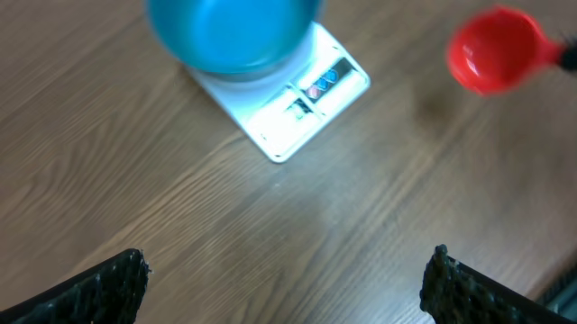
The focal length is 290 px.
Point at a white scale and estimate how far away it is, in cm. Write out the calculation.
Position in the image: (281, 106)
Opposite edges: (234, 119), (329, 34)
Span in pixels = sqrt((329 - 234)^2 + (119 - 34)^2) = 127 px
Actual span ≈ 15.2 cm
Depth = focal length * actual span / span in pixels = 290 * 15.2 / 127 = 34.7 cm
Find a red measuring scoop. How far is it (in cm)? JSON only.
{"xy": [501, 49], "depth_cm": 24.2}
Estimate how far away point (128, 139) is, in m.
0.363
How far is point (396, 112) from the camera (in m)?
0.359
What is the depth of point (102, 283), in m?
0.074
